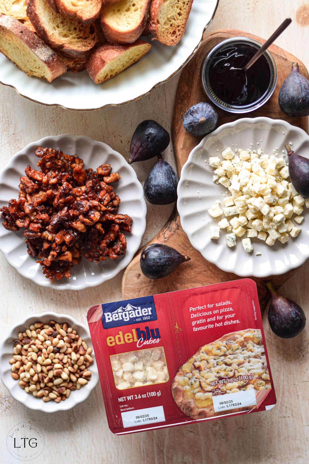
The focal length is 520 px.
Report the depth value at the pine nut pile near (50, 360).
Its depth is about 53.2 centimeters.

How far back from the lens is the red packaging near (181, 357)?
Maybe 47.8 centimeters.

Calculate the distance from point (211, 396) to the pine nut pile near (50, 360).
Just about 16.9 centimeters.

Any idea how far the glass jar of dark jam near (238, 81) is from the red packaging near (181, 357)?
Approximately 26.9 centimeters.

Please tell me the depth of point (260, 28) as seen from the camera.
Estimated at 53.6 centimeters.

